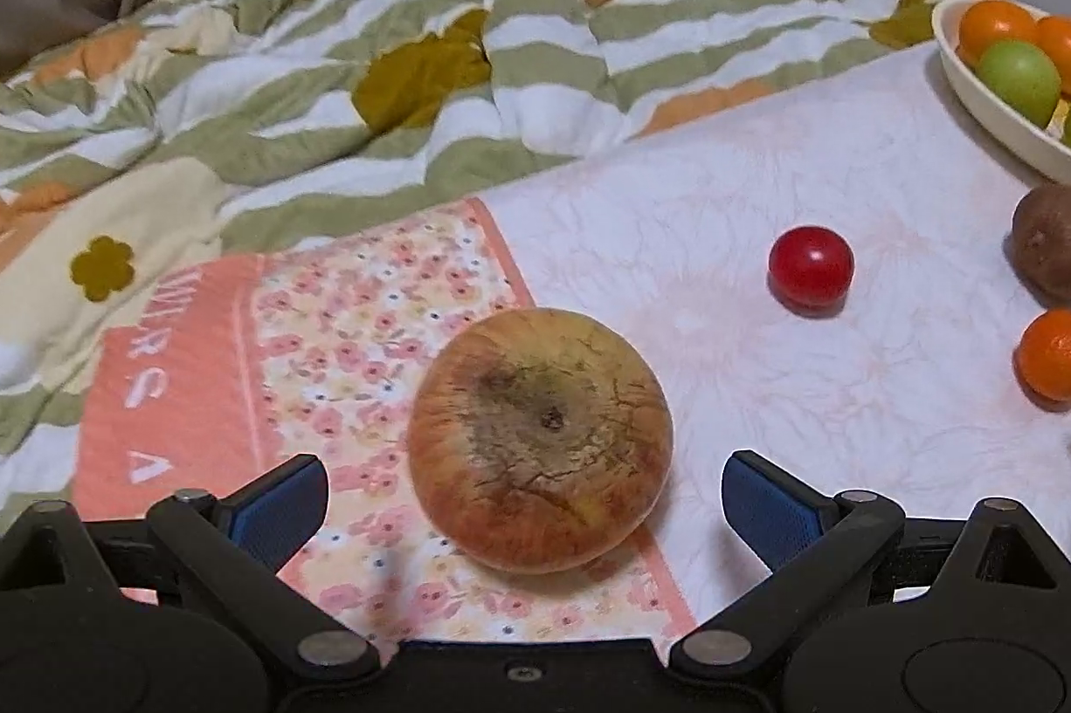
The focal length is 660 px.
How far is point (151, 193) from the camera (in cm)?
55.6
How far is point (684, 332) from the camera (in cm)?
23.2
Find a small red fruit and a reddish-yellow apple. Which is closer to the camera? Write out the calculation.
Small red fruit: pixel (809, 266), depth ≈ 22.0 cm
Reddish-yellow apple: pixel (541, 441), depth ≈ 15.1 cm
Compare the depths: 15.1 < 22.0
Closer: reddish-yellow apple
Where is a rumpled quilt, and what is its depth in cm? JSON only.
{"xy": [266, 55], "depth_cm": 69.6}
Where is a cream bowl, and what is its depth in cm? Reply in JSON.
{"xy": [991, 125], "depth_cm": 26.8}
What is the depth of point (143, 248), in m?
0.54
